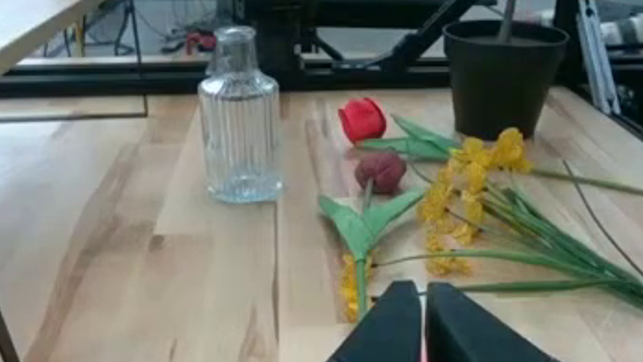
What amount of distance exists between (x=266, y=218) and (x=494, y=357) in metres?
0.421

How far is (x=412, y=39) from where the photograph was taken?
82.8cm

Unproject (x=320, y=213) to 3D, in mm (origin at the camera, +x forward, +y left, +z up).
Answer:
(497, 0, -27)

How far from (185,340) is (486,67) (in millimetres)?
408

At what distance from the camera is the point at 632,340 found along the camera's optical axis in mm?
348

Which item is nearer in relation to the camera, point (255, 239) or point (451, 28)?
point (255, 239)

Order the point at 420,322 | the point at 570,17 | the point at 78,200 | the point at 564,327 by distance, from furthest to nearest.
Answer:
the point at 570,17
the point at 78,200
the point at 564,327
the point at 420,322

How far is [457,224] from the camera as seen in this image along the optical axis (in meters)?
0.478

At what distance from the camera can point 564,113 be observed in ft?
2.289

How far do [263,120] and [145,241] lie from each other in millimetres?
128

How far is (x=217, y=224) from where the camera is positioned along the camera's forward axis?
0.484 meters

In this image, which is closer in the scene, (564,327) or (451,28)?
(564,327)

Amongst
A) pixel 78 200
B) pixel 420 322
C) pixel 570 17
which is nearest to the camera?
pixel 420 322

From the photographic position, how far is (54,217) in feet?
1.627

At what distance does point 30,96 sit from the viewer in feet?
2.376

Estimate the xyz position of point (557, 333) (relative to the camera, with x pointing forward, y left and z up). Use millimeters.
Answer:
(357, -146, -95)

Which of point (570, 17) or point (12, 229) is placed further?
point (570, 17)

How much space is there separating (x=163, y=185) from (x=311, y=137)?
0.161 meters

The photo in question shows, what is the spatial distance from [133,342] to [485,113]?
430 millimetres

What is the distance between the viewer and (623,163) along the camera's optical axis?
0.584m

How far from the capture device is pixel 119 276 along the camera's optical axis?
42.6 centimetres

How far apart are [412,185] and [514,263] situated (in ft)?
0.465

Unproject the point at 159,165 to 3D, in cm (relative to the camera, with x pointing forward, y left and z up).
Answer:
(57.1, 14.9, 1.4)
